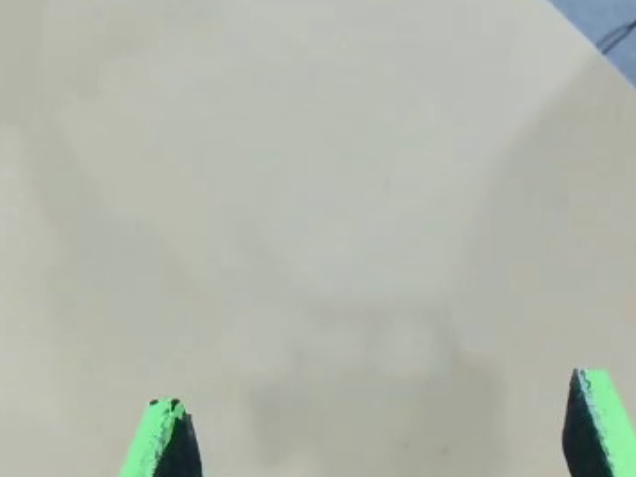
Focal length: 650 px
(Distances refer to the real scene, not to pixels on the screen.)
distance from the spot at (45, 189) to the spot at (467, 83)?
34.2 centimetres
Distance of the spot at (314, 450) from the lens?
43.5 centimetres
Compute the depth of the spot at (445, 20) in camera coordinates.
51.9 centimetres
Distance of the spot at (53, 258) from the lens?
46.3 centimetres
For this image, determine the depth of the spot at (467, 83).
50.4 centimetres
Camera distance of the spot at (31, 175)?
48.0 centimetres
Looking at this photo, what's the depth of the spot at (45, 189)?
47.7 centimetres
